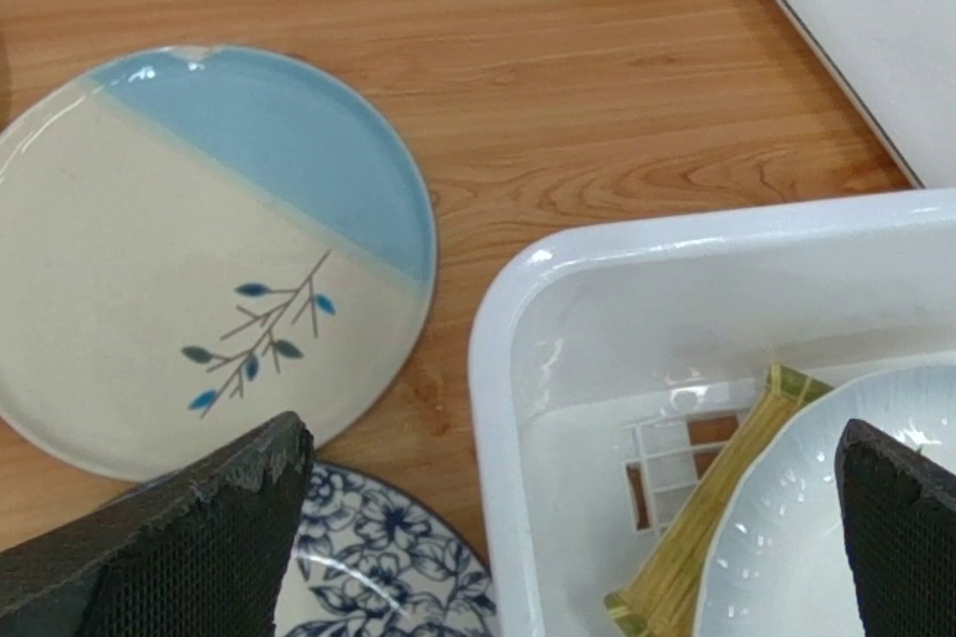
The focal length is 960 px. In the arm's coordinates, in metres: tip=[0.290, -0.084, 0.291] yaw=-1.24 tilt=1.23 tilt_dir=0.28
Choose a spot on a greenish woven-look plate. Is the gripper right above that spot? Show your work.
Greenish woven-look plate: pixel (707, 522)
Where the gripper would land: (514, 537)
Gap right in the picture ~ 0.086 m
Gap up in the picture ~ 0.025 m
Picture right, in the arm's axes = (cos(yaw), sin(yaw)) = (cos(-1.24), sin(-1.24)) = (0.325, -0.946)
Picture up, in the arm's axes = (-sin(yaw), cos(yaw)) = (0.946, 0.325)
Move = gap right * picture right + gap up * picture up = 0.086 * (0.325, -0.946) + 0.025 * (0.946, 0.325) = (0.052, -0.073) m
Goal = tip + move = (0.290, -0.084) + (0.052, -0.073) = (0.342, -0.157) m
Distance to move = sqrt(0.052**2 + (-0.073)**2) = 0.090 m
Lined up (within 0.02 m)? 0.090 >= 0.02, so no
